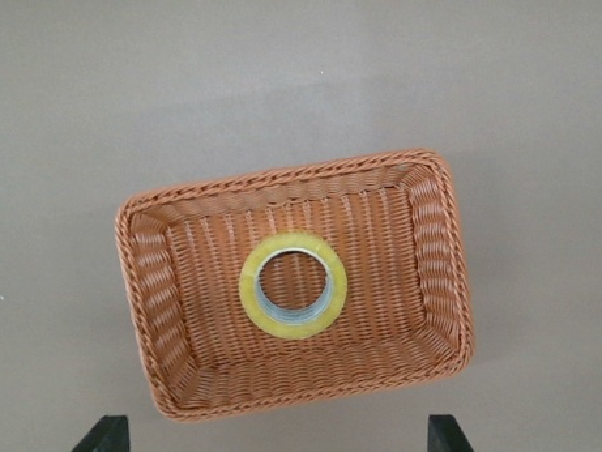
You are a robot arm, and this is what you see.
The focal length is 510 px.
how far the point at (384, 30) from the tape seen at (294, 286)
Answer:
The distance is about 30.0 centimeters.
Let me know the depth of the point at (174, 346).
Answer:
About 54.2 centimeters.
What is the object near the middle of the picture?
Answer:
It is a roll of yellowish tape.
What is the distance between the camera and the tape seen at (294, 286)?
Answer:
Around 57.4 centimeters.
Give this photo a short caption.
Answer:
Roll of tape in a wicker basket
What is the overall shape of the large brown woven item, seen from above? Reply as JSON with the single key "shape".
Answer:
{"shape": "rectangle"}
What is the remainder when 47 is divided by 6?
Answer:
The remainder is 5.
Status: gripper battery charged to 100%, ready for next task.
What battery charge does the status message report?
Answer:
The status message reports a battery charge of 100%.
